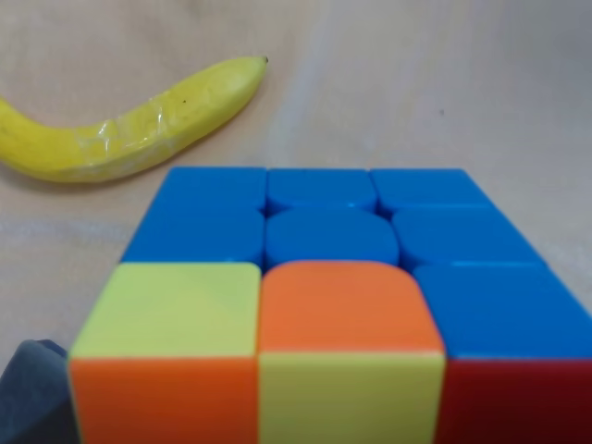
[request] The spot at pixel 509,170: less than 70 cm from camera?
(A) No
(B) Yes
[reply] B
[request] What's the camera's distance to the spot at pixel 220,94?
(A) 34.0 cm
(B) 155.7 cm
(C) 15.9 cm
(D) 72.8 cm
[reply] A
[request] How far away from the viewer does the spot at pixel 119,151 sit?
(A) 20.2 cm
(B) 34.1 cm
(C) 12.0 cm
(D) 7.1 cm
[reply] B
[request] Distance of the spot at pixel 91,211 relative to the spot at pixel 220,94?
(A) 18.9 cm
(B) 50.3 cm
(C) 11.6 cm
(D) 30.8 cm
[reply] C
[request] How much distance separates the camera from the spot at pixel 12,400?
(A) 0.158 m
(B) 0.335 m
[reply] B
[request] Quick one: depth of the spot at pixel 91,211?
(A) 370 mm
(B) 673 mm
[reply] A
